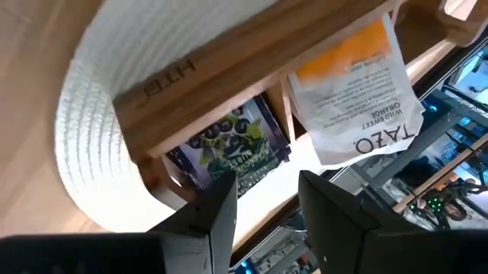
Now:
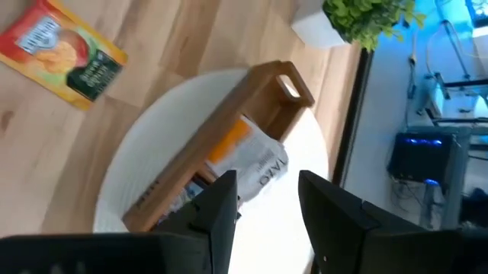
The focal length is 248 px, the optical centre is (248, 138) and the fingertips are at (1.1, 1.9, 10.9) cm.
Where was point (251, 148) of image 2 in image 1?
[371, 85]
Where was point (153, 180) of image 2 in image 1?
[181, 55]
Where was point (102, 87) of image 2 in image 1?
out of view
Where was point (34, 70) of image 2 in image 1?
out of view
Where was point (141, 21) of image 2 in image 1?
out of view
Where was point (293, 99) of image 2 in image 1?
[443, 17]
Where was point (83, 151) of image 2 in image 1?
out of view
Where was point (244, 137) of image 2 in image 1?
[371, 58]
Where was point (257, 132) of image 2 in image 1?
[395, 57]
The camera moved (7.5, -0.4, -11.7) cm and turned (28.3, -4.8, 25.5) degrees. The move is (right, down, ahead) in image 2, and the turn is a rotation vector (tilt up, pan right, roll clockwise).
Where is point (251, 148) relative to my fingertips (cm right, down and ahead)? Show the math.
Same point in image 1: (371, 85)
Lens distortion: small
Corrected for the turn = (371, 85) rotated by (-28.3, 4.8, -25.5) degrees = (384, 152)
Disparity in x = 384 - 251 = 133 px
Pixels from centre = 384 - 248 = 136 px
Depth = (focal length × move right - pixels from centre × move ahead) / disparity = (248 × 7.5 - 136 × (-11.7)) / 133 = (1860 - (-1591.2)) / 133 = 3451.2 / 133 = 25.9 cm
Right of the camera = (x - centre x) × depth / focal length = (251 - 248) × 25.9 / 248 = 0.3 cm
Down from the camera = (y - centre y) × depth / focal length = (148 - 138) × 25.9 / 248 = 1.0 cm
Offset = (right, down, depth) - fingertips = (0.3, 1.0, 25.9) - (1.1, 1.9, 10.9) = (-0.8, -0.9, 15.0) cm
If I closed now, would that point be between the fingertips? no
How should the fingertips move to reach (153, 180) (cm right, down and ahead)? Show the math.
Same point in image 1: (181, 55)
Lens distortion: small
Corrected for the turn = (181, 55) rotated by (-28.3, 4.8, -25.5) degrees = (202, 209)
Disparity in x = 202 - 153 = 49 px
Pixels from centre = 202 - 248 = -46 px
Depth = (focal length × move right - pixels from centre × move ahead) / disparity = (248 × 7.5 - (-46) × (-11.7)) / 49 = (1860 - 538.2) / 49 = 1321.8 / 49 = 27.0 cm
Right of the camera = (x - centre x) × depth / focal length = (153 - 248) × 27.0 / 248 = -10.3 cm
Down from the camera = (y - centre y) × depth / focal length = (180 - 138) × 27.0 / 248 = 4.6 cm
Offset = (right, down, depth) - fingertips = (-10.3, 4.6, 27.0) - (1.1, 1.9, 10.9) = (-11.4, 2.7, 16.1) cm
If I closed now, would that point be between the fingertips? no
